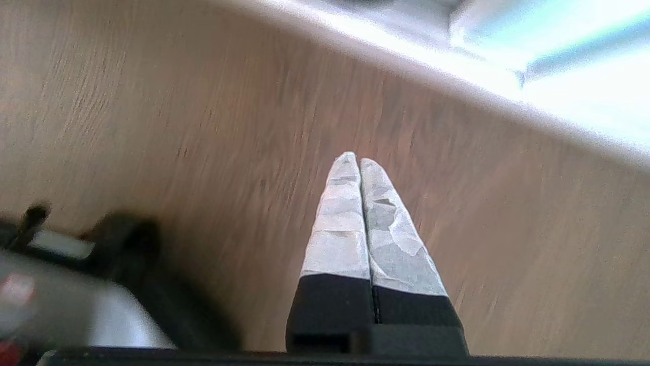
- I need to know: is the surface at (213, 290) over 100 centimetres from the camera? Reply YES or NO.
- NO.
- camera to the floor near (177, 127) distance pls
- 59.0 centimetres.
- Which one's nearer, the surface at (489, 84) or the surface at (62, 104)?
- The surface at (489, 84).
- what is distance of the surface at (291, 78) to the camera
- 57.0 centimetres.
